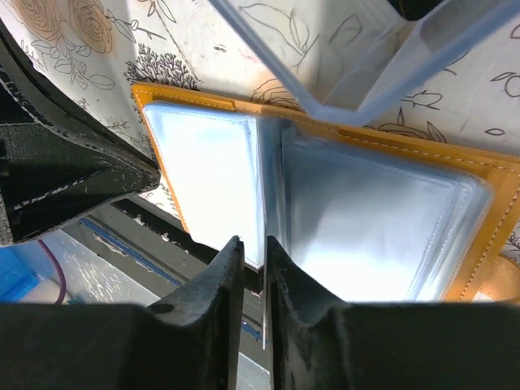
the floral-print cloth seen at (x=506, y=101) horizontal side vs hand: Right.
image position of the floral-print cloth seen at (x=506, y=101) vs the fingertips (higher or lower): Higher.
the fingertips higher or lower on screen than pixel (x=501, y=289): Higher.
